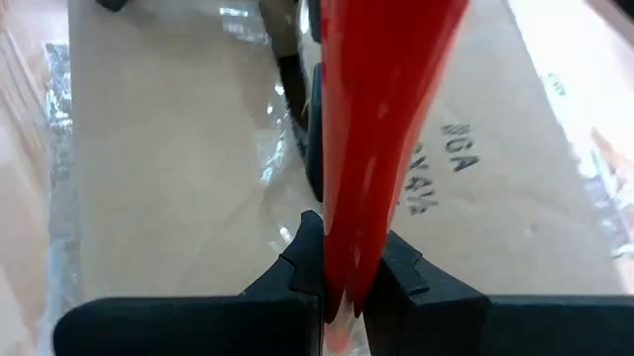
Q: I want to know how far the point at <43, 22> is from the camera. Use m.
A: ~0.338 m
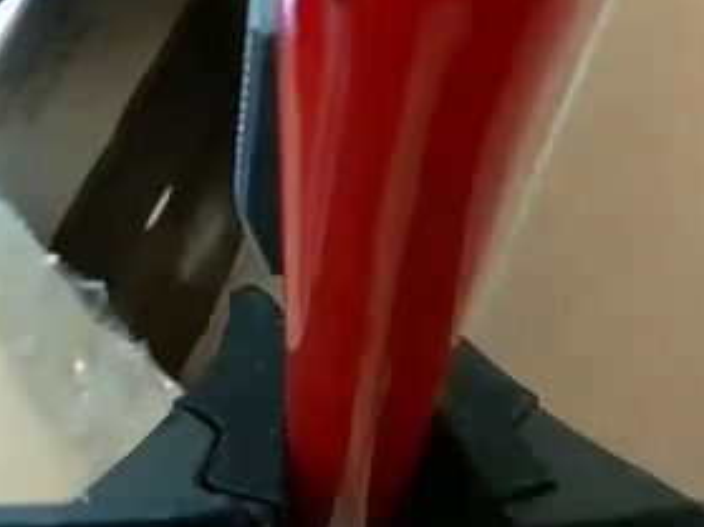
Q: I want to know how far the point at <316, 306> is from the camera. Use m.
A: ~0.061 m
